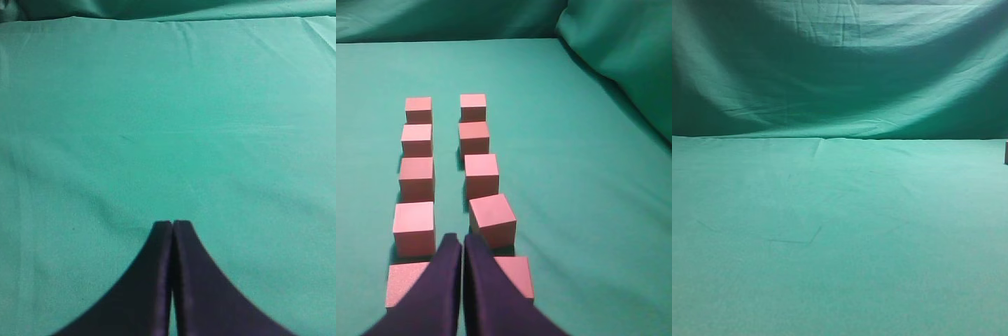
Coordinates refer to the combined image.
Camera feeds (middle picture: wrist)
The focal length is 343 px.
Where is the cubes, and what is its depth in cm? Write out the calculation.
Pixel: (416, 179)
Edge pixels: (399, 180), (433, 178)
Span in the image = sqrt((433 - 399)**2 + (180 - 178)**2) = 34 px
Actual span ~ 2.9 cm
Distance from the camera = focal length * actual span / span in the image = 343 * 2.9 / 34 = 29.3 cm
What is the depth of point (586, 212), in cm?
29.9
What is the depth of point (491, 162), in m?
0.32
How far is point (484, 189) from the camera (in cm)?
31.1
